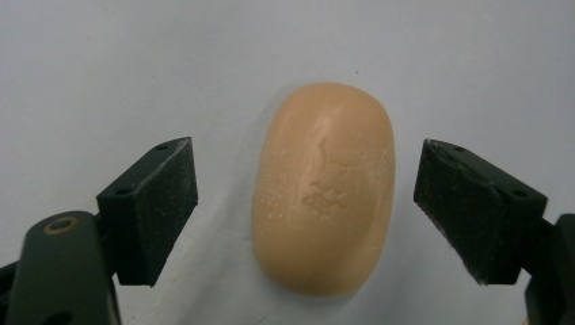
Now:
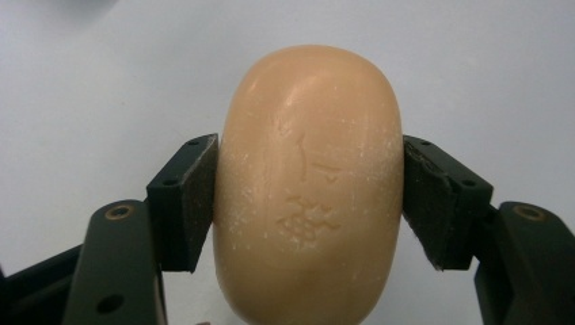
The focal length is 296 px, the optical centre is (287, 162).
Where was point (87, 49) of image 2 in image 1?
out of view
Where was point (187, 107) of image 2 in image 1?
[163, 47]
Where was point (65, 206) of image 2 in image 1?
[8, 152]
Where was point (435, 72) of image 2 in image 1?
[445, 26]
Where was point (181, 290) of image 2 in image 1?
hidden
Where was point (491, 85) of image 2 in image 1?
[505, 44]
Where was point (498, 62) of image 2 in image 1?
[514, 20]
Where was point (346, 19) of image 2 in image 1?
out of view
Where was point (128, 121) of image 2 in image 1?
[91, 59]
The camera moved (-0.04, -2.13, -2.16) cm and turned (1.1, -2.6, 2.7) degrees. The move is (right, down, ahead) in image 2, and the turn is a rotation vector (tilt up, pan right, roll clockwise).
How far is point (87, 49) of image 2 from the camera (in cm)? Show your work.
In image 1: out of view, so can't triangulate
Estimated depth: about 19.3 cm
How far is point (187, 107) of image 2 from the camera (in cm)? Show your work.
In image 1: (163, 47)
Lens distortion: small
Corrected for the turn = (163, 47) rotated by (-1.1, 2.6, -2.7) degrees = (174, 61)
Parallax in y = 61 - 107 = -46 px
Pixels from centre = 61 - 162 = -101 px
Depth = (focal length * move down - pixels from centre * move ahead) / parallax = (296 * (-2.13) - (-101) * (-2.16)) / (-46) = (-630.48 - 218.16) / (-46) = -848.64 / (-46) = 18.4 cm
